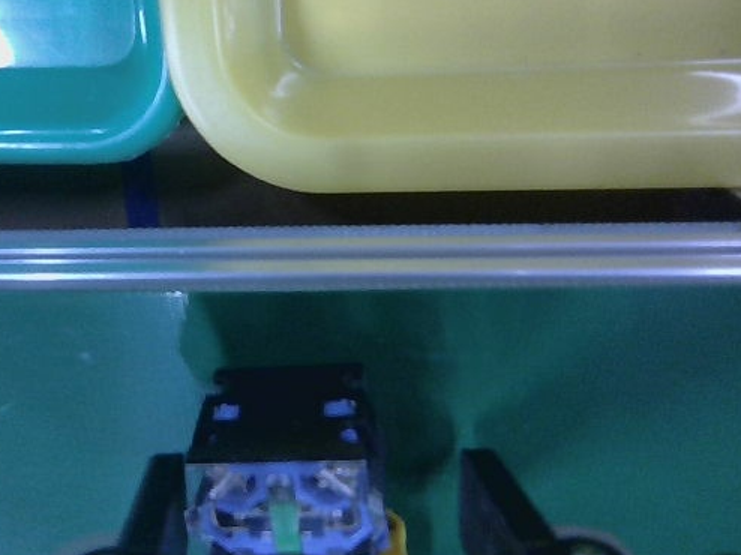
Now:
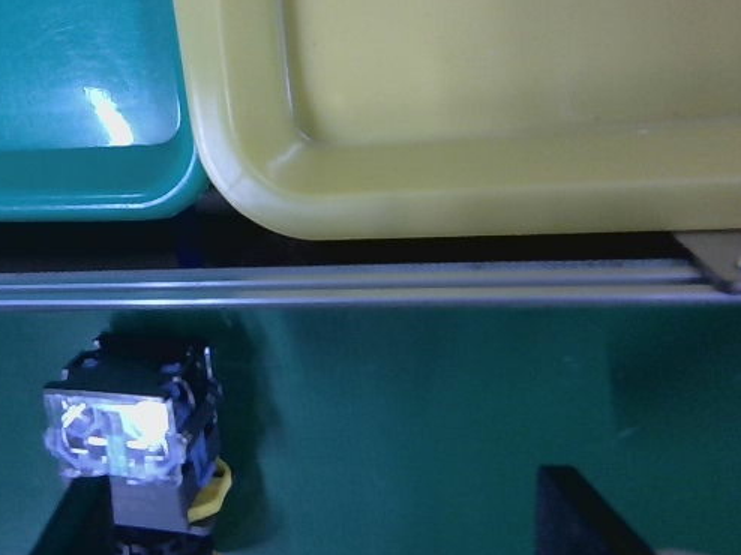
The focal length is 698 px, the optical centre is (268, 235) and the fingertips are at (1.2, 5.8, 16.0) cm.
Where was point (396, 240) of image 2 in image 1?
[410, 194]
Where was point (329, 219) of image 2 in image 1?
[334, 168]
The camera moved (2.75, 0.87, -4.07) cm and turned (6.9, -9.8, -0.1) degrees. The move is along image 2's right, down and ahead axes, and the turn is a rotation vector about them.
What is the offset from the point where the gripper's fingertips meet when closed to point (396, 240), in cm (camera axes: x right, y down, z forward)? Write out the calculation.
Match in image 1: (410, 194)
Lens distortion: small
Corrected for the turn = (410, 194) rotated by (-6.9, 9.8, 0.1) degrees = (540, 279)
Parallax in x = 540 - 396 = 144 px
Pixels from centre = 540 - 268 = 272 px
Depth = (focal length * move right - pixels from centre * move ahead) / parallax = (698 * 2.75 - 272 * (-4.07)) / 144 = (1919.5 - (-1107.04)) / 144 = 3026.54 / 144 = 21.0 cm
Right of the camera = (x - centre x) * depth / focal length = (396 - 268) * 21.0 / 698 = 3.9 cm
Down from the camera = (y - centre y) * depth / focal length = (240 - 235) * 21.0 / 698 = 0.2 cm
Offset = (right, down, depth) - fingertips = (3.9, 0.2, 21.0) - (1.2, 5.8, 16.0) = (2.7, -5.6, 5.0) cm
If I closed now, would that point be between the fingertips? no
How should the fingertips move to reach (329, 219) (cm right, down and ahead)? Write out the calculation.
Match in image 1: (334, 168)
Lens distortion: small
Corrected for the turn = (334, 168) rotated by (-6.9, 9.8, 0.1) degrees = (457, 252)
Parallax in x = 457 - 329 = 128 px
Pixels from centre = 457 - 268 = 189 px
Depth = (focal length * move right - pixels from centre * move ahead) / parallax = (698 * 2.75 - 189 * (-4.07)) / 128 = (1919.5 - (-769.23)) / 128 = 2688.73 / 128 = 21.0 cm
Right of the camera = (x - centre x) * depth / focal length = (329 - 268) * 21.0 / 698 = 1.8 cm
Down from the camera = (y - centre y) * depth / focal length = (219 - 235) * 21.0 / 698 = -0.5 cm
Offset = (right, down, depth) - fingertips = (1.8, -0.5, 21.0) - (1.2, 5.8, 16.0) = (0.6, -6.3, 5.0) cm
If I closed now, would that point be between the fingertips? no
